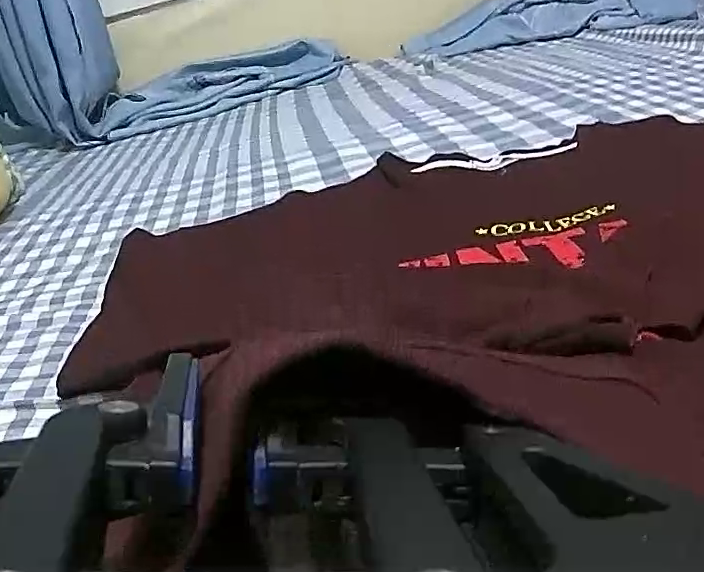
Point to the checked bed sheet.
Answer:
[265,143]

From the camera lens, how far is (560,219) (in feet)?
1.77

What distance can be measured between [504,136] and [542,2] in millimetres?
821

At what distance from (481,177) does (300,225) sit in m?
0.17

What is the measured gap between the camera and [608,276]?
1.347 ft

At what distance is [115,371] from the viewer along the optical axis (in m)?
0.43

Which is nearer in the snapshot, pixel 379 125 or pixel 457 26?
pixel 379 125

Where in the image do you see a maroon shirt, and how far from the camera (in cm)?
(563, 292), 40.1 cm

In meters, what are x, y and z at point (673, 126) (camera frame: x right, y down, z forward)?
(0.322, -0.146, 0.671)

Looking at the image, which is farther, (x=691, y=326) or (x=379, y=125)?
(x=379, y=125)

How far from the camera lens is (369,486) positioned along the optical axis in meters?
0.09

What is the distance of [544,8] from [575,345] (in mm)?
1280

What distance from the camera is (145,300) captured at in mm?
520

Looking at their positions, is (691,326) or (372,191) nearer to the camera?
(691,326)

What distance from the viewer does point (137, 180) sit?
3.204 ft

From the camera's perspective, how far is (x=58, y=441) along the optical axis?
91mm

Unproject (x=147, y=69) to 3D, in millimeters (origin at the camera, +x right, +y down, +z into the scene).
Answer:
(-439, -469, 1515)

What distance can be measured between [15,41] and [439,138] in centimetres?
92.5

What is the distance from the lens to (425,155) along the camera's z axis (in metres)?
0.80
